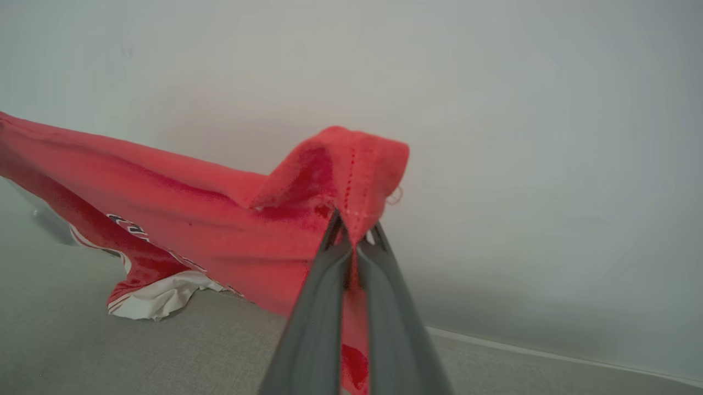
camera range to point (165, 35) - 28.5 cm
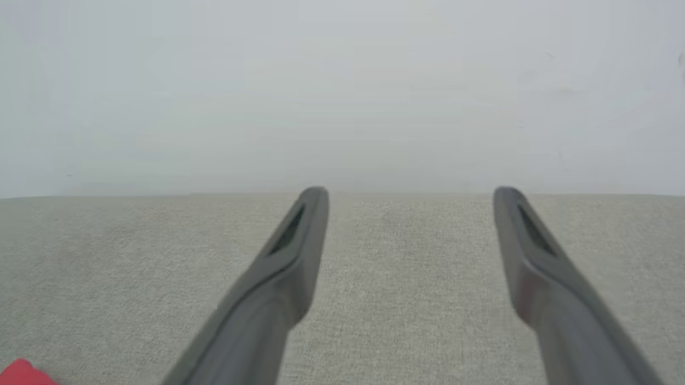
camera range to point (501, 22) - 53.7 cm
